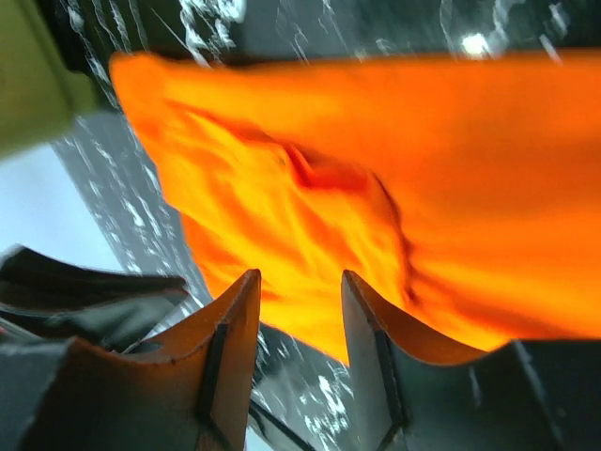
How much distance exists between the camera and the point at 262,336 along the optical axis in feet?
1.242

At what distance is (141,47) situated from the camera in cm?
24.1

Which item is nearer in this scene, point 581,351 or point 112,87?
point 581,351

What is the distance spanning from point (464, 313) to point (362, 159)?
0.079 metres

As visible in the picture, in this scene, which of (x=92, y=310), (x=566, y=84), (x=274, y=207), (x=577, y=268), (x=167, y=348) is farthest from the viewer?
(x=92, y=310)

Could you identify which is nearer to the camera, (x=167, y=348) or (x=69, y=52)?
(x=167, y=348)

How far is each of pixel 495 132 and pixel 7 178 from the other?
720mm

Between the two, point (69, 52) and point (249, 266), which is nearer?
point (249, 266)

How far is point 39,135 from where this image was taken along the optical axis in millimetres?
331

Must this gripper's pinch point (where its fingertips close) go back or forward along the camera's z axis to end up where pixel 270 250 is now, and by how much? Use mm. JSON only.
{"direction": "forward", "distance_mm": 72}

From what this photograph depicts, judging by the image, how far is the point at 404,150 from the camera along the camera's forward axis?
0.139 metres

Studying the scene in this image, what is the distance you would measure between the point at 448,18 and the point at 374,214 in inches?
3.06

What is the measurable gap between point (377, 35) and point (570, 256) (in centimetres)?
9.8

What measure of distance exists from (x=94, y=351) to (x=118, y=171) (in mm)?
428

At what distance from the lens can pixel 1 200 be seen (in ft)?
1.941

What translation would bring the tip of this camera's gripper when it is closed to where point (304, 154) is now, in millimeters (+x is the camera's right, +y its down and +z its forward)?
(2, -55, 25)

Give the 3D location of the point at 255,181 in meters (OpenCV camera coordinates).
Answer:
(-0.026, -0.026, 0.201)

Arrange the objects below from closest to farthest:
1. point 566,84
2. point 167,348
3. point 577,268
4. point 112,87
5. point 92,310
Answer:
point 167,348
point 566,84
point 577,268
point 92,310
point 112,87

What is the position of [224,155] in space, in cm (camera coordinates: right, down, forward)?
(-4.5, -4.2, 20.9)

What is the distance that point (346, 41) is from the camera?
13.8cm

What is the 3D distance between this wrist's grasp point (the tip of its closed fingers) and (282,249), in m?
0.071

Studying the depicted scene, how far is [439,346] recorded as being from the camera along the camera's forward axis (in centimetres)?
7.3

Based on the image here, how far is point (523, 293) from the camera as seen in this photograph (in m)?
0.136

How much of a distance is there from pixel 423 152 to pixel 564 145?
1.72 inches

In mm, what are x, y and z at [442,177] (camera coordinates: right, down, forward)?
(51, -19, 134)

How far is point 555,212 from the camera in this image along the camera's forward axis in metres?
0.114

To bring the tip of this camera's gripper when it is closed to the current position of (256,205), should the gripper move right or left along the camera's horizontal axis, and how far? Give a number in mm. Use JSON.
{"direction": "left", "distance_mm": 25}
